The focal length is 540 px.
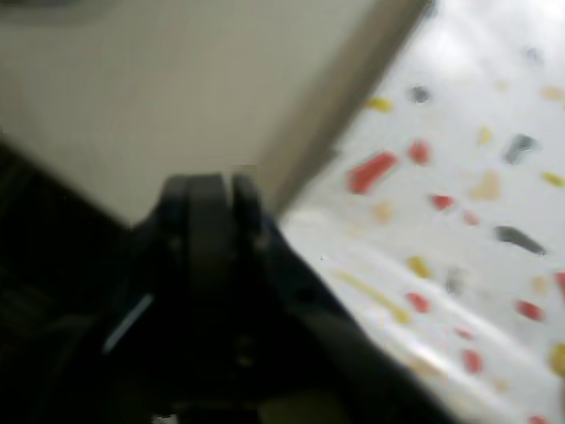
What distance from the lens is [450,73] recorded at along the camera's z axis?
213 mm

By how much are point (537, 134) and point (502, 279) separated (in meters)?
0.06

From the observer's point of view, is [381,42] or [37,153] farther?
[381,42]

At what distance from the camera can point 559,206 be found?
0.22 m

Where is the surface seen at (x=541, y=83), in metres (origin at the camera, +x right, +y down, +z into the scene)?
(0.098, -0.049, 0.227)

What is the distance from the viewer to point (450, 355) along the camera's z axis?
0.18 meters

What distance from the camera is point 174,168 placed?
0.19m

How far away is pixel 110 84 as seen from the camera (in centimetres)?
19.4

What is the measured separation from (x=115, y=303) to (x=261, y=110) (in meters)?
0.14

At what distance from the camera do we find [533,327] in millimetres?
206

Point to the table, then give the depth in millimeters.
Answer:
[501, 157], 217 millimeters

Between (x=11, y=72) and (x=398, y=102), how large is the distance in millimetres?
139

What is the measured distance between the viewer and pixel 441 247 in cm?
20.3

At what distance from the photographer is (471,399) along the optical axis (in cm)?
17.8

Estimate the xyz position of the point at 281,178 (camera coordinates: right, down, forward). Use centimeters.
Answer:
(-0.1, -1.2, 20.1)

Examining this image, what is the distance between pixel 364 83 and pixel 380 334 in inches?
3.71
